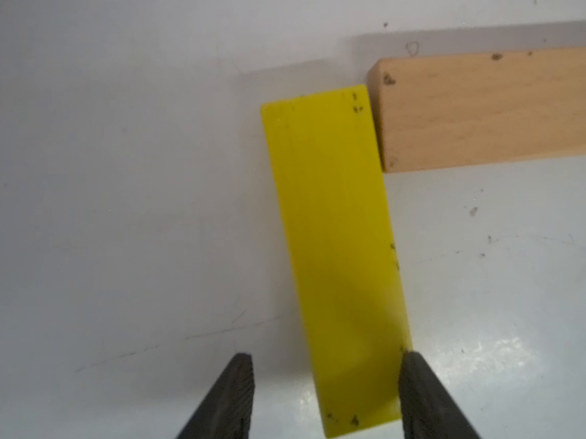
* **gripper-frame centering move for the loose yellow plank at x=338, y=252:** Right 3 mm; up 29 mm.
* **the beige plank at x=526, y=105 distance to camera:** 96 mm.
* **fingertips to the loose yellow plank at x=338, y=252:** 32 mm.
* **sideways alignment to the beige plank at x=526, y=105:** Right 55 mm.
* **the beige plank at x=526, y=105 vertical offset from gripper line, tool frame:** Up 62 mm.
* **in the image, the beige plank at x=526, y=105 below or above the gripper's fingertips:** Above.
